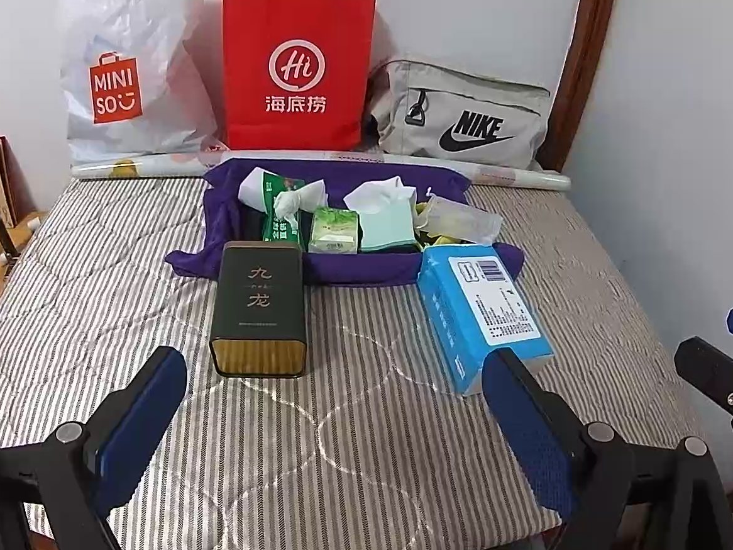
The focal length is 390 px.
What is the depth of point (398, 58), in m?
0.586
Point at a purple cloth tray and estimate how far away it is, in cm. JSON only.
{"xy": [360, 269], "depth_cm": 41.6}
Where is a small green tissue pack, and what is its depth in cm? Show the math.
Pixel: (335, 231)
Opposite edges: (311, 229), (360, 232)
Apparent size = sqrt((360 - 311)**2 + (232 - 229)**2) = 49 px
Physical size ~ 5.8 cm
Distance = focal length * physical size / apparent size = 390 * 5.8 / 49 = 46.2 cm
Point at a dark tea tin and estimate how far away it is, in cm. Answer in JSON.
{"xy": [259, 311], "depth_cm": 31.5}
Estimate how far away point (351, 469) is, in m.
0.278
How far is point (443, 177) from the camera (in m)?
0.573
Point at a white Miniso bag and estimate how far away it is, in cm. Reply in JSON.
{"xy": [127, 70], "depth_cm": 44.9}
